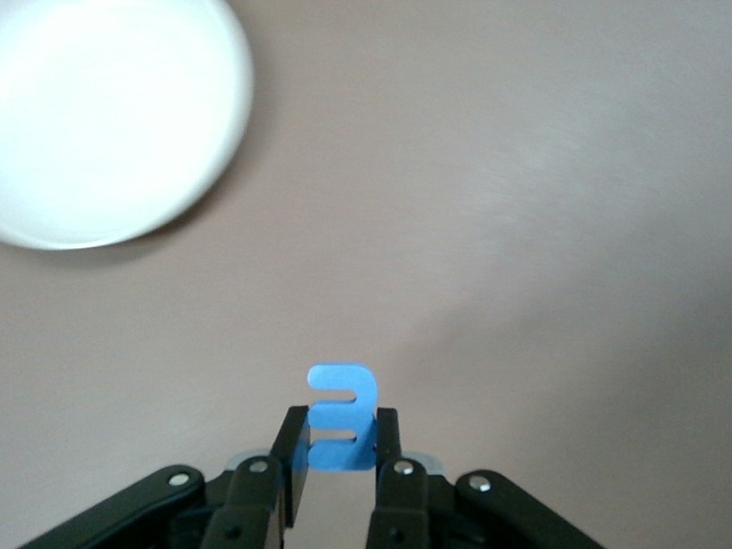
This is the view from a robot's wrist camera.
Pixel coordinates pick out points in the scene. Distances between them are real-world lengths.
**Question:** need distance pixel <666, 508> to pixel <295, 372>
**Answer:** I get 23cm.

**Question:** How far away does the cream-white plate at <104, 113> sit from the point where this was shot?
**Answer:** That's 29cm.

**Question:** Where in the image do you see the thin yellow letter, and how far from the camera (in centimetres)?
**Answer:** I can't answer that: there isn't a thin yellow letter in the photo.

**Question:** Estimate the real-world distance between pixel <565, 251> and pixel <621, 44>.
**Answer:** Roughly 15cm.

